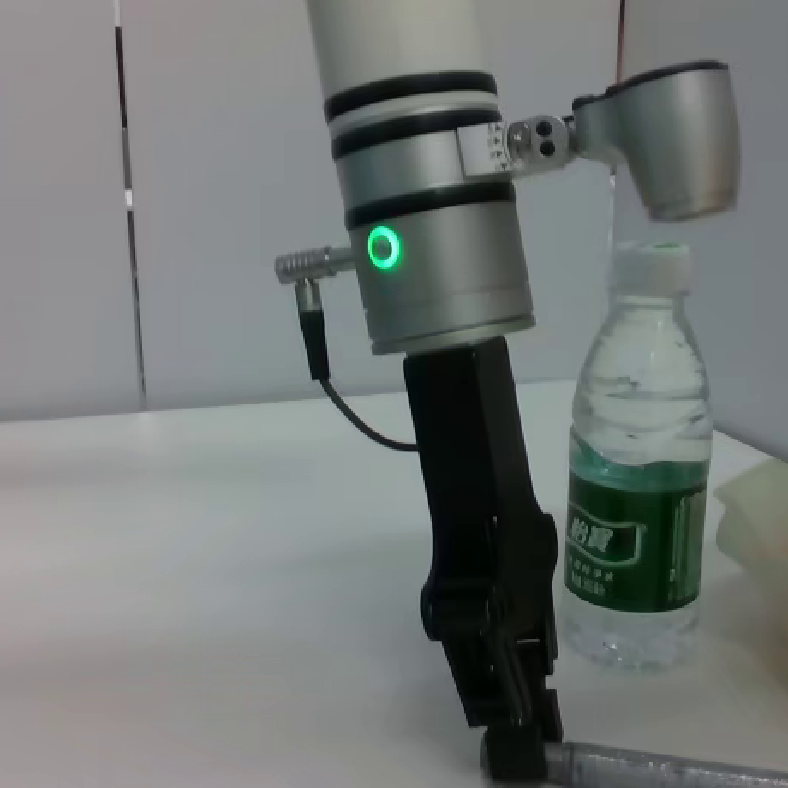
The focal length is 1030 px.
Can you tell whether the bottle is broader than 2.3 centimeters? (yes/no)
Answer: Yes
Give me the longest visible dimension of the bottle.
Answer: Roughly 17.7 centimeters
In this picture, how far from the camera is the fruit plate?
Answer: Roughly 51.1 centimeters
